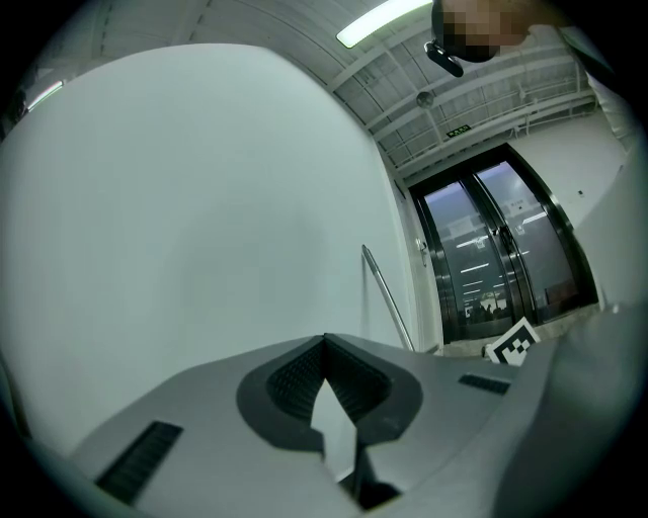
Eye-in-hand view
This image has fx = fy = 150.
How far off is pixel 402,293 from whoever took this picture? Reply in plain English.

Depth: 64.5 cm.

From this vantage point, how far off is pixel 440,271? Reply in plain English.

It's about 167.0 cm away.

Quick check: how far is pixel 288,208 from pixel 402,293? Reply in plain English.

Around 59.9 cm, point to point.

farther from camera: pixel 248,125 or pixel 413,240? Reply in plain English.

The farther one is pixel 413,240.

